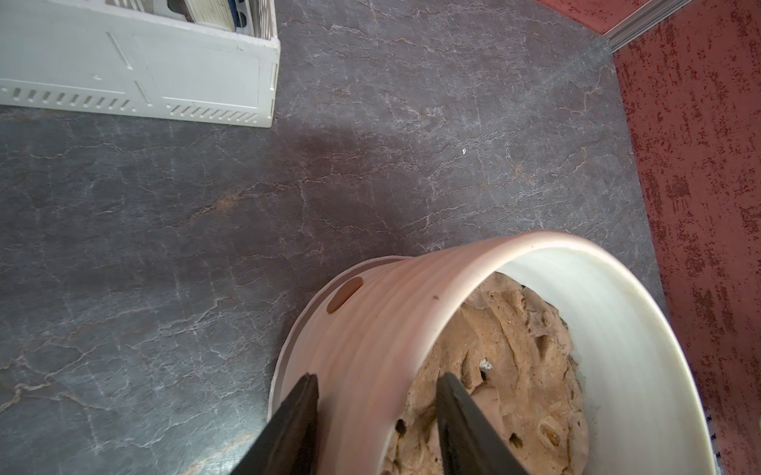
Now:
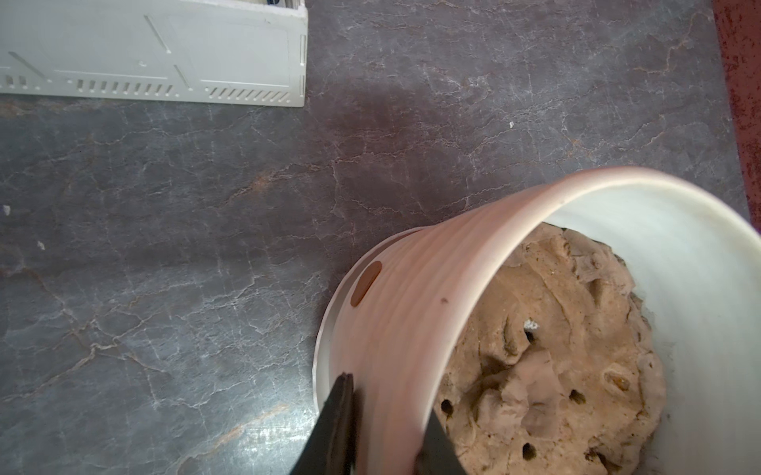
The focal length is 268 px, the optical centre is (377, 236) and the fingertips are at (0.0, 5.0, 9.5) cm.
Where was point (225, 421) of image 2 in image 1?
[182, 459]
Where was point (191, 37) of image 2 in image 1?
[157, 57]
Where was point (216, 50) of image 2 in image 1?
[183, 70]
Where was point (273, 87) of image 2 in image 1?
[240, 108]
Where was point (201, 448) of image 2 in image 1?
out of view
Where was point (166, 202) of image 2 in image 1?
[117, 221]
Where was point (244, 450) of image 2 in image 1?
out of view
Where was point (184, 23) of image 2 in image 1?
[151, 43]
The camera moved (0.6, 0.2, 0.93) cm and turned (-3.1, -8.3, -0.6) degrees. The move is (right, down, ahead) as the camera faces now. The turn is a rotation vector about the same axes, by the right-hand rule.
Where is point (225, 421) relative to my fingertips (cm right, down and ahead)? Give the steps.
In image 1: (182, 459)
Lens distortion: small
Corrected for the turn = (182, 459) rotated by (3.1, 8.3, 0.6) degrees = (240, 417)
Shift in x = 240 − 225 = 15 px
Pixels from centre = 240 − 377 = -137 px
Depth = (focal length × move right − pixels from centre × move ahead) / shift = (268 × 0.6 − (-137) × 0.93) / 15 = (160.8 − (-127.41)) / 15 = 288.21 / 15 = 19.2 cm
Right of the camera ≈ -10.9 cm
Down from the camera ≈ 12.5 cm
Offset = (right, down, depth) − fingertips = (-10.9, 12.5, 19.2) − (0.0, 5.0, 9.5) = (-10.9, 7.5, 9.7) cm
Between the fingers? no
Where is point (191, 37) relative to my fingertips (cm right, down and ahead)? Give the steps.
In image 1: (157, 57)
Lens distortion: small
Corrected for the turn = (157, 57) rotated by (3.1, 8.3, 0.6) degrees = (211, 53)
Shift in x = 211 − 191 = 20 px
Pixels from centre = 211 − 377 = -166 px
Depth = (focal length × move right − pixels from centre × move ahead) / shift = (268 × 0.6 − (-166) × 0.93) / 20 = (160.8 − (-154.38)) / 20 = 315.18 / 20 = 15.8 cm
Right of the camera ≈ -11.0 cm
Down from the camera ≈ -11.0 cm
Offset = (right, down, depth) − fingertips = (-11.0, -11.0, 15.8) − (0.0, 5.0, 9.5) = (-11.0, -16.0, 6.3) cm
Between the fingers? no
